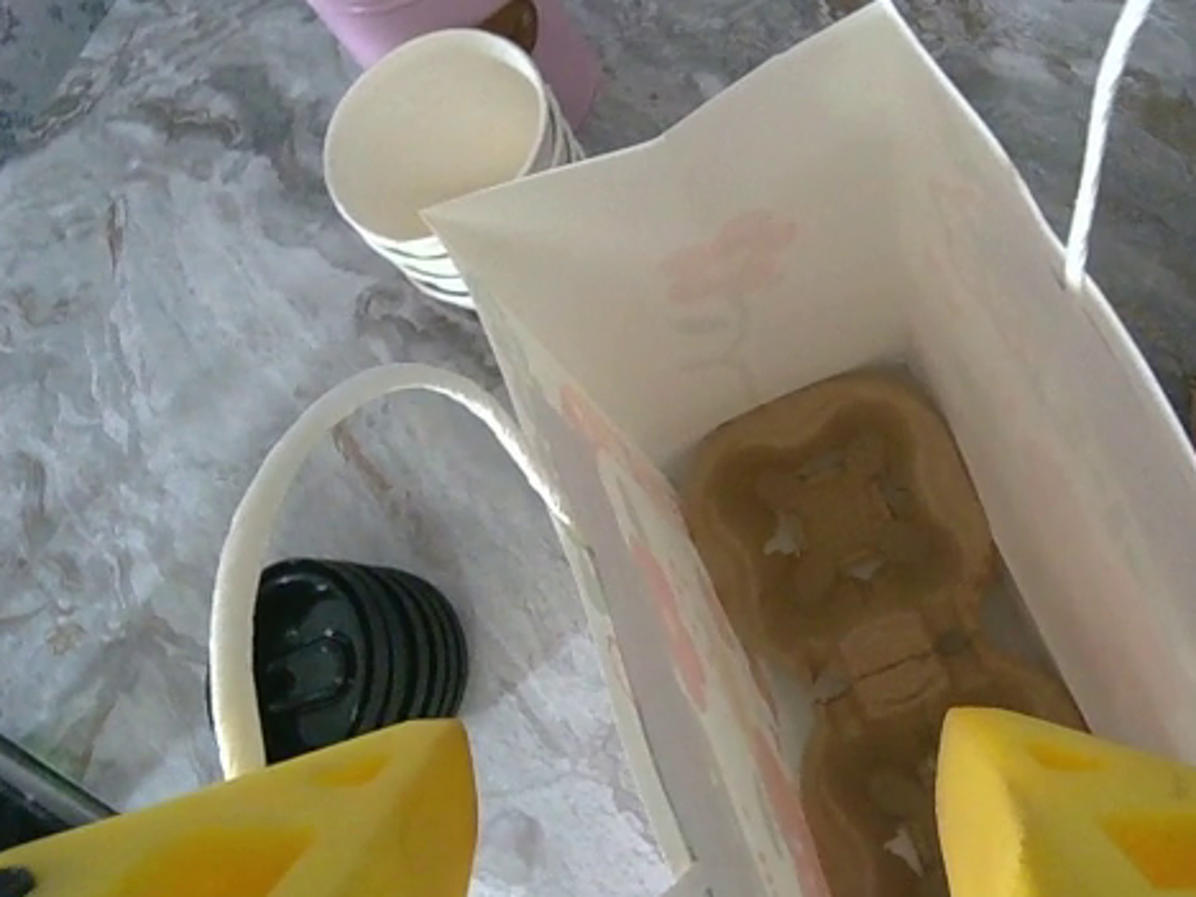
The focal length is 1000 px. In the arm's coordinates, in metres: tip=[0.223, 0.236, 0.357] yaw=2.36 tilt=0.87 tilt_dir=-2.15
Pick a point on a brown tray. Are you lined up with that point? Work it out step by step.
Brown tray: at (859, 591)
Spot straight below the gripper: (909, 793)
Error right in the picture ≈ -0.010 m
Error up in the picture ≈ 0.074 m
Picture right, in the arm's axes = (cos(yaw), sin(yaw)) = (cos(2.36), sin(2.36)) = (-0.710, 0.704)
Picture up, in the arm's axes = (-sin(yaw), cos(yaw)) = (-0.704, -0.710)
Move = error right * picture right + error up * picture up = -0.010 * (-0.710, 0.704) + 0.074 * (-0.704, -0.710) = (-0.045, -0.060) m
Goal = tip + move = (0.223, 0.236) + (-0.045, -0.060) = (0.178, 0.176) m
Length of the move = sqrt((-0.045)^2 + (-0.060)^2) = 0.075 m
Lined up (within 0.02 m)? 0.075 >= 0.02, so no
